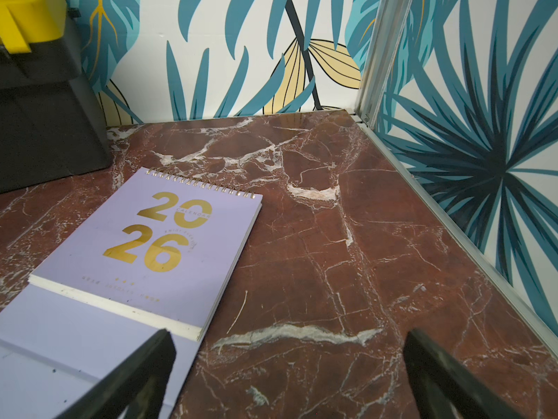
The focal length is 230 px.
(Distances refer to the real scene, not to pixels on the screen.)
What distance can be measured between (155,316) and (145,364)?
0.112 meters

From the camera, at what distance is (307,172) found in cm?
31.2

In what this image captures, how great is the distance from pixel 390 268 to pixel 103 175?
13.55 inches

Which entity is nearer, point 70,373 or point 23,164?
point 70,373

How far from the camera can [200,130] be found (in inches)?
14.49

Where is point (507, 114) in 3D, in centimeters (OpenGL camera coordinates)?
(24.9, 9.6, -24.3)

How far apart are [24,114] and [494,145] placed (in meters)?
0.492

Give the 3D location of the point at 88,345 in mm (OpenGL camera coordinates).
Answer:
(-135, -90, -174)

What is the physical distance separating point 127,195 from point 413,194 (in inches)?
13.06

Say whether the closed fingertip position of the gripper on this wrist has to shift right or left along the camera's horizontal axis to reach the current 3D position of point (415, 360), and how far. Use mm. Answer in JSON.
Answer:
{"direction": "right", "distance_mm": 47}

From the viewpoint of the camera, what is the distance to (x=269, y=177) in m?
0.304

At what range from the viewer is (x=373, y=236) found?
0.247 meters

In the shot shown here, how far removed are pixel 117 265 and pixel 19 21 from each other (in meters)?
0.189

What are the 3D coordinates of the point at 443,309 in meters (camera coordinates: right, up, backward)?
(0.142, -0.080, -0.198)

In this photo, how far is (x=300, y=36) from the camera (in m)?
0.378

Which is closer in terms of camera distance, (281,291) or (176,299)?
(176,299)

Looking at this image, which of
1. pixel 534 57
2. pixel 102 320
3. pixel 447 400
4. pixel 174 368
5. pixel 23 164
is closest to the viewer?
pixel 447 400

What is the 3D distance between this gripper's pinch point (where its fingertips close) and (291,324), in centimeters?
10.0

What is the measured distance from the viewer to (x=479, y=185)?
0.285 metres

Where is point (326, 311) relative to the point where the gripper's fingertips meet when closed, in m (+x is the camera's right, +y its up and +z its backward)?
(0.036, -0.030, -0.099)

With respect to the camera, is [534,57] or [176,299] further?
[534,57]

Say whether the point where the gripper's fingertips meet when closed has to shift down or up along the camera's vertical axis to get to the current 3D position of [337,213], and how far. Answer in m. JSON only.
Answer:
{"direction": "up", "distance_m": 0.046}

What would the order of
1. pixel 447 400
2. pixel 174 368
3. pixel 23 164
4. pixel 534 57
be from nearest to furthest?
pixel 447 400
pixel 174 368
pixel 534 57
pixel 23 164

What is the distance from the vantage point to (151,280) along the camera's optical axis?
7.69 inches

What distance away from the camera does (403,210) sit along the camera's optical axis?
27.1 cm

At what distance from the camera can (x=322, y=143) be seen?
0.358 metres

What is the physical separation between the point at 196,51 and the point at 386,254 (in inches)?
14.91
